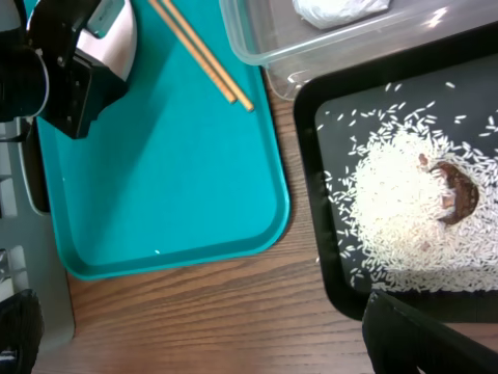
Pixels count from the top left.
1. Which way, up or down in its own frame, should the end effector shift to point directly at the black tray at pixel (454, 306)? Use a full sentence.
In the gripper's frame, the vertical direction toward the black tray at pixel (454, 306) is down.
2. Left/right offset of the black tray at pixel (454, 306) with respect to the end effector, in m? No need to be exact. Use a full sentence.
With respect to the gripper tips, the lateral displacement of the black tray at pixel (454, 306) is 0.18 m to the right.
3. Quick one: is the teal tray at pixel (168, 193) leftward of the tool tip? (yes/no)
yes
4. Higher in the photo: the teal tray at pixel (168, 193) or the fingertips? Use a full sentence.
The teal tray at pixel (168, 193) is higher in the photo.
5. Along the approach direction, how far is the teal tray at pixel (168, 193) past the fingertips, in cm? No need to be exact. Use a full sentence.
The along-axis distance from the fingertips to the teal tray at pixel (168, 193) works out to 26 cm.
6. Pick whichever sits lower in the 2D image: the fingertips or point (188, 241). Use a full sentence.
In the 2D image, the fingertips appear lower than point (188, 241).
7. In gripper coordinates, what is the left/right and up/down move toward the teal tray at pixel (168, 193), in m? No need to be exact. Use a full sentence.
Aligning the claw with the teal tray at pixel (168, 193) in the gripper's frame takes 0.04 m to the left and 0.09 m down.
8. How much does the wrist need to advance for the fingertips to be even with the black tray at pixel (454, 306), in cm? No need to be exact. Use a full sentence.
Counting only the direction the gripper points, the black tray at pixel (454, 306) is ahead of the jaw tips by 12 cm.
